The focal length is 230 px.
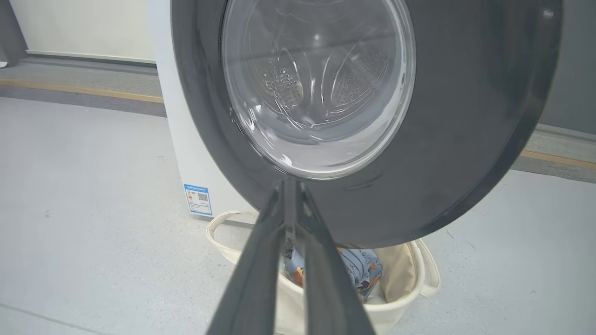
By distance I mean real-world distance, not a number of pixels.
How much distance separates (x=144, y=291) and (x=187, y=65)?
540 millimetres

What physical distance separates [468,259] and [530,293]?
0.624 ft

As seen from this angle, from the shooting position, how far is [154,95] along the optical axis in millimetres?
1330

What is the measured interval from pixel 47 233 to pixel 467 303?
125.1 centimetres

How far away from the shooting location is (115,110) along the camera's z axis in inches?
54.39

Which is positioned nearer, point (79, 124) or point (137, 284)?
point (137, 284)

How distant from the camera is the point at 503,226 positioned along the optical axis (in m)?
0.900

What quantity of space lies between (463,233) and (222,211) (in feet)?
2.876

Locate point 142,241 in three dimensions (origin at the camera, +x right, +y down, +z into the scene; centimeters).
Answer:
(-46.3, 18.7, 66.2)

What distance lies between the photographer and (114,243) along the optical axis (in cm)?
64.8

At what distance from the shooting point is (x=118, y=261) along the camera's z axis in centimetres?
60.4

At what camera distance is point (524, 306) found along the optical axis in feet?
2.051

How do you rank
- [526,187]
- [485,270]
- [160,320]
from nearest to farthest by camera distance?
[160,320]
[485,270]
[526,187]

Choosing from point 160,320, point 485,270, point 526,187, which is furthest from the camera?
point 526,187

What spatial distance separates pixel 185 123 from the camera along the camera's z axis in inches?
20.62

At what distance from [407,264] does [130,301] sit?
641 mm

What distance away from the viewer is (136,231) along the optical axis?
687 millimetres

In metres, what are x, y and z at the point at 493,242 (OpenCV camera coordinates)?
(0.732, 0.237, 0.823)

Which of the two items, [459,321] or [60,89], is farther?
[60,89]

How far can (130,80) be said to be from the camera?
145.5cm

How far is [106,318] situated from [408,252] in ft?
2.246

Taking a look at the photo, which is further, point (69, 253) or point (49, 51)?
point (49, 51)

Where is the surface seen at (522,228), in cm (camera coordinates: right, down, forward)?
(92.8, 20.6, 89.9)
